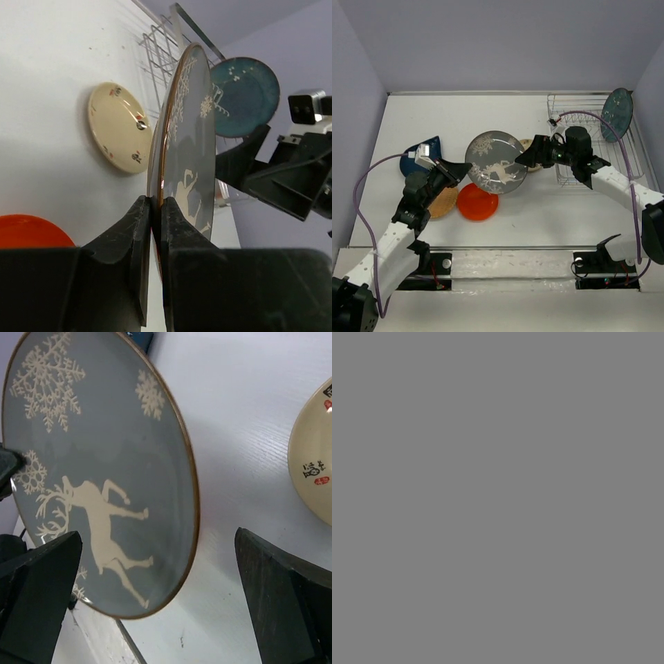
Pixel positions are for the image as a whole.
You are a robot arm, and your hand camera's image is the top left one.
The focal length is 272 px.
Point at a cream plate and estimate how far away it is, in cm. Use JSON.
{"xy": [118, 128], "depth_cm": 43.6}
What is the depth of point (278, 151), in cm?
36.7
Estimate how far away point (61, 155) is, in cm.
32.9
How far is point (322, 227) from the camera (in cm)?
74.0
